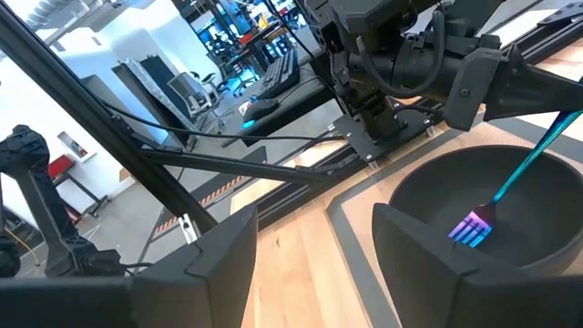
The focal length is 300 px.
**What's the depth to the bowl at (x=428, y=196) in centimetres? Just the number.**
32.1

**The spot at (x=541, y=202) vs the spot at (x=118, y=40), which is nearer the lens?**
spot at (x=541, y=202)

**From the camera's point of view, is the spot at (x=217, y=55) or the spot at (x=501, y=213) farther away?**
spot at (x=217, y=55)

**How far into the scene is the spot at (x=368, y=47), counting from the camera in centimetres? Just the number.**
27.0

